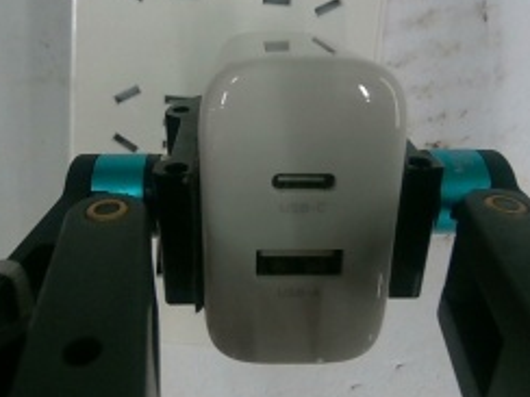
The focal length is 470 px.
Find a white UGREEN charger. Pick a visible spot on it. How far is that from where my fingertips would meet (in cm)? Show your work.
Where the fingertips would meet: pixel (277, 187), depth ≈ 11.2 cm
White UGREEN charger: pixel (303, 135), depth ≈ 6.9 cm
Forward = object depth - fingertip depth = 6.9 - 11.2 = -4.3 cm
Right of the fingertips ≈ 0.0 cm
Down from the fingertips ≈ -1.0 cm
Total distance = √(forward² + right² + down²) = √((-4.3)² + 0.0² + (-1.0)²) = 4.4 cm
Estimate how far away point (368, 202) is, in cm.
7.3
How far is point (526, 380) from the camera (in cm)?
5.2
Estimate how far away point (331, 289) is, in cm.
7.8
